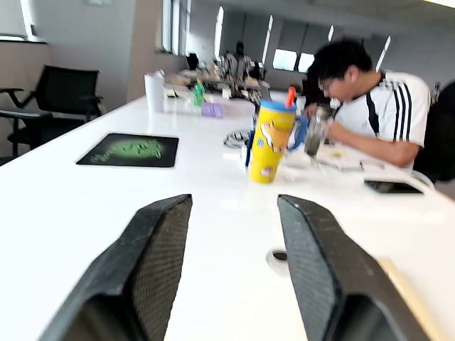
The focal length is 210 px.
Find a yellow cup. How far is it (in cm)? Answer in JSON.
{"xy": [279, 121], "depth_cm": 48.4}
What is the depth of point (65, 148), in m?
0.623
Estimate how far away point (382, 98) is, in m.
0.934
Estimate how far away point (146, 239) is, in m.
0.062
